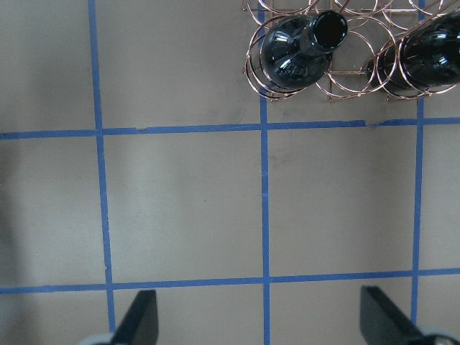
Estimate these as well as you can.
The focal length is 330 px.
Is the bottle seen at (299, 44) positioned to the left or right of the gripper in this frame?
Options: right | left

right

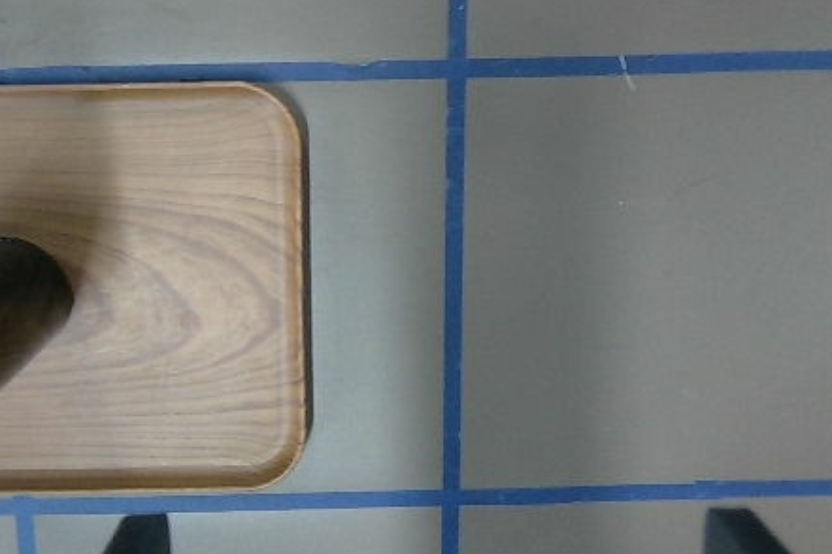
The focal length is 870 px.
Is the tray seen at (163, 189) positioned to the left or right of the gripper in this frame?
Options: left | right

left

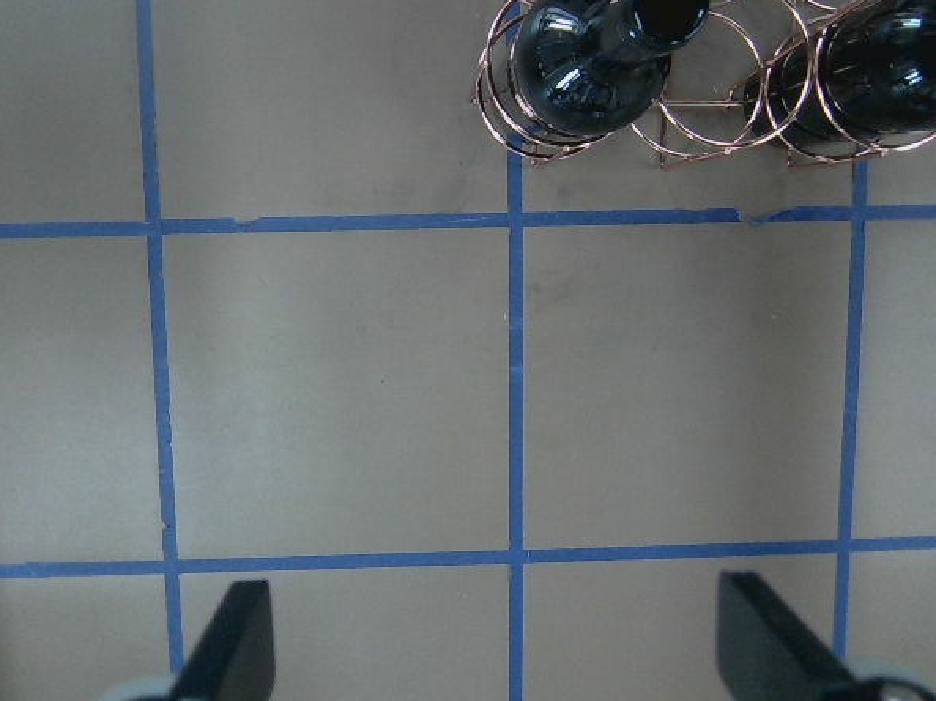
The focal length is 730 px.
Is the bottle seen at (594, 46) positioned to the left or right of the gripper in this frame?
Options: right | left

right

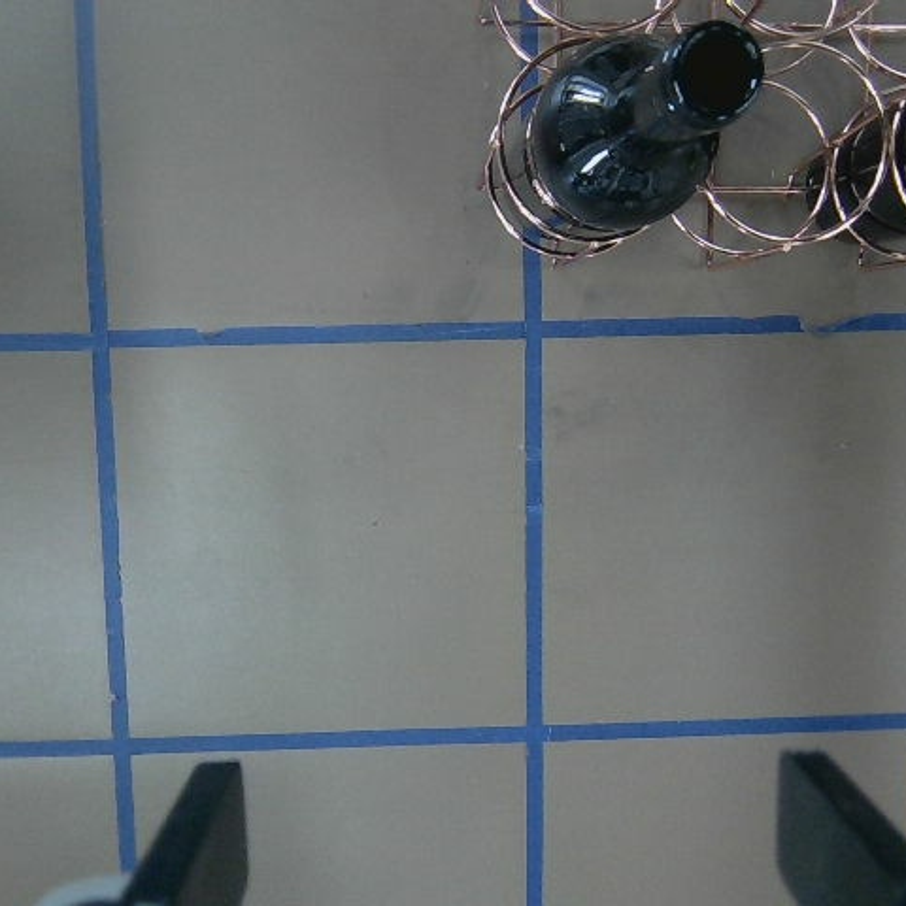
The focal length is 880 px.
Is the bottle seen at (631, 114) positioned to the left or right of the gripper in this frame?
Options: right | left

right

